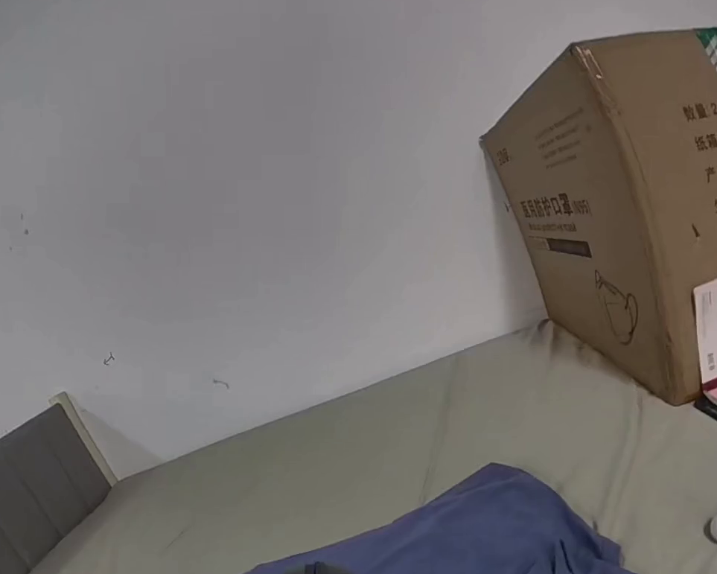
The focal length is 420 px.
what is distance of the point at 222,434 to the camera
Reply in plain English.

Relative to the camera, the point at 222,434 sits at a depth of 119.1 cm.

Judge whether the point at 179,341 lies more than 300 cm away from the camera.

no

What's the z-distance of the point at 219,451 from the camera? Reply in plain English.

Looking through the camera, the point at 219,451 is about 107.7 cm away.

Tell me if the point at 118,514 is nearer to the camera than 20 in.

no

